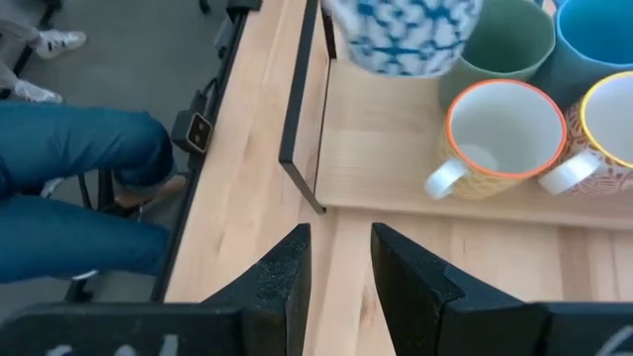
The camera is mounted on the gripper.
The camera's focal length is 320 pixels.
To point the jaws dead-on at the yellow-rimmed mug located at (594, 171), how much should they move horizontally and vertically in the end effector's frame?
You'd move 0.207 m to the right and 0.024 m down.
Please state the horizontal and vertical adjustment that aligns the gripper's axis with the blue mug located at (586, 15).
The alignment correction needed for the blue mug located at (586, 15) in the gripper frame is 0.248 m to the right and 0.097 m up.
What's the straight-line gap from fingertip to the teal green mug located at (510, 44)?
Close to 0.318 m.
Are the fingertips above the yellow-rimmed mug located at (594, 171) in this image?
No.
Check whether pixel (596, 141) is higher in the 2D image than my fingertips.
Yes.
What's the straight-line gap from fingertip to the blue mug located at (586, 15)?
Close to 0.361 m.
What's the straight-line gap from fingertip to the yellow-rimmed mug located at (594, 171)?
Close to 0.249 m.
